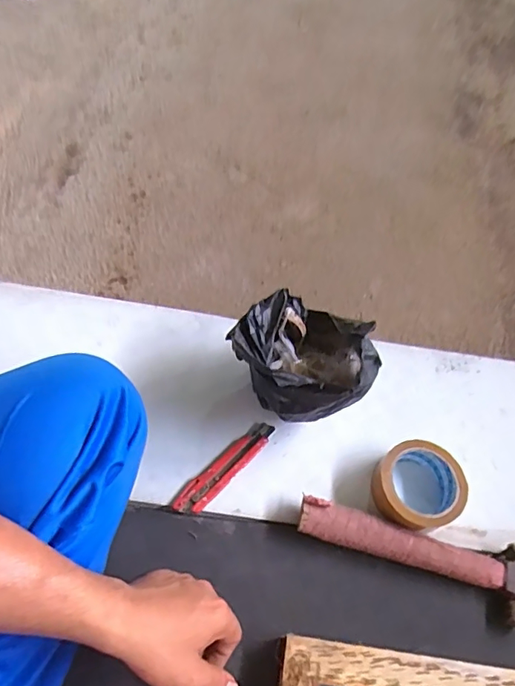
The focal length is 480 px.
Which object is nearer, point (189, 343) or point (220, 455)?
point (220, 455)

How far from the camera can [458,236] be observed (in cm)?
79.1

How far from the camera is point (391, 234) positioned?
787 millimetres

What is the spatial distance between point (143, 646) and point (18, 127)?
90.1 cm

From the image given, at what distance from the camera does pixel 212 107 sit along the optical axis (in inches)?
37.57

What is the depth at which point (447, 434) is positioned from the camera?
0.630m

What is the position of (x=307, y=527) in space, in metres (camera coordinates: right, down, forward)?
(0.056, 0.205, 0.532)

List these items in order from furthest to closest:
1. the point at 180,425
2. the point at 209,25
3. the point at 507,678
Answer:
the point at 209,25
the point at 180,425
the point at 507,678

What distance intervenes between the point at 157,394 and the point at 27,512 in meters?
0.246

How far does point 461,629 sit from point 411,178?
0.703m

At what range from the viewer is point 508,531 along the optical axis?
0.568 m

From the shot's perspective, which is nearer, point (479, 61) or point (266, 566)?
point (266, 566)

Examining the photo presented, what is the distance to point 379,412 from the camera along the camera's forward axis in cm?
63.6

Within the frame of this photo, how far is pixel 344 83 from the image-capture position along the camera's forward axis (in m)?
0.964

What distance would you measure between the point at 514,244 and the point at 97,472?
742 millimetres

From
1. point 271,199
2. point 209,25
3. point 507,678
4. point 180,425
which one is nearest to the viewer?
point 507,678

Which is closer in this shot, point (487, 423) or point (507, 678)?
point (507, 678)

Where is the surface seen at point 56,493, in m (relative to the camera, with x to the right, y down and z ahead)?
(-0.171, 0.127, 0.411)

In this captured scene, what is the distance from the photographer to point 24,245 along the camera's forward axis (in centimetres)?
76.2

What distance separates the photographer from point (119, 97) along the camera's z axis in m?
0.905

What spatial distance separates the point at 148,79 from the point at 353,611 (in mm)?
998

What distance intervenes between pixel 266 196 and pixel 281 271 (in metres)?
0.154

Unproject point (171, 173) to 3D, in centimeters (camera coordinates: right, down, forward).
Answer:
(-15.2, -29.8, 84.5)
